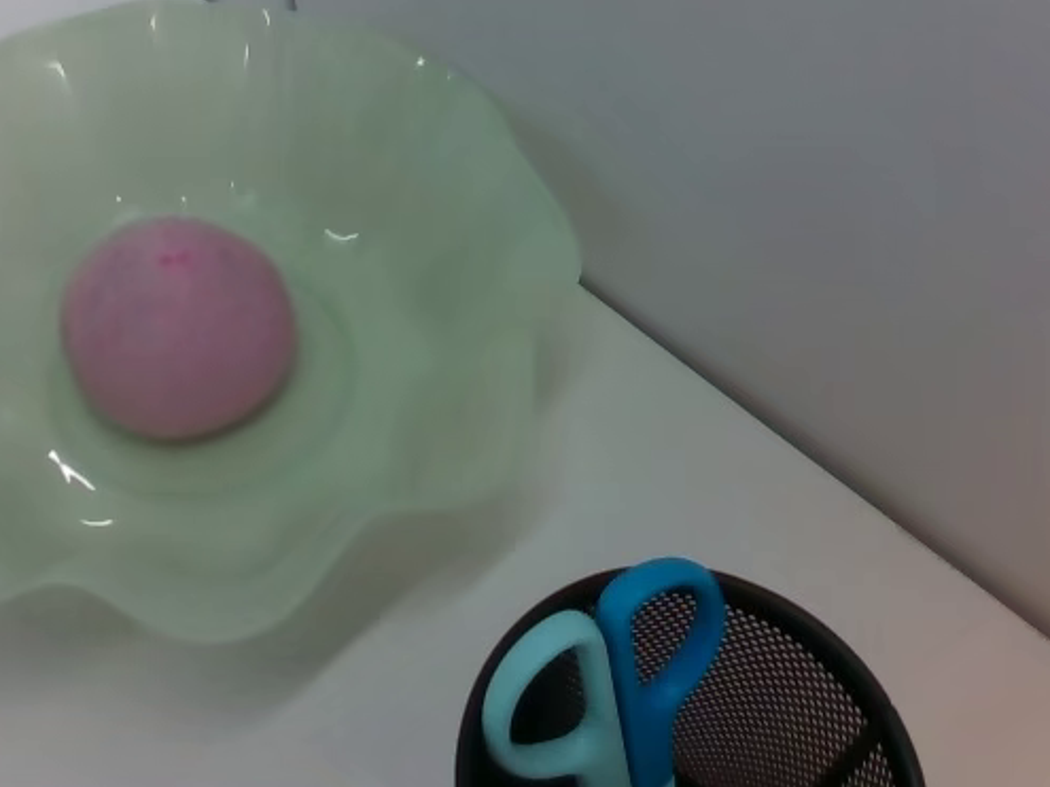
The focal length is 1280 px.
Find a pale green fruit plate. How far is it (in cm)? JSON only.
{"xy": [469, 166], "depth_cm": 39.5}
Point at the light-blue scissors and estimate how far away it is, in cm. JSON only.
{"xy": [628, 675], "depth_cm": 23.8}
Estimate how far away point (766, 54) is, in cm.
31.8
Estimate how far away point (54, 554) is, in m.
0.341
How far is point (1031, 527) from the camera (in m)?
0.345
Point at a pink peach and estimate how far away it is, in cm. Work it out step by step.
Pixel: (175, 329)
Endpoints: (71, 364), (286, 292)
Size in pixels = √((286 − 71)² + (364 − 292)²) = 227 px
True size ≈ 6.3 cm
Depth = focal length × true size ÷ size in pixels = 1280 × 6.3 ÷ 227 = 35.5 cm
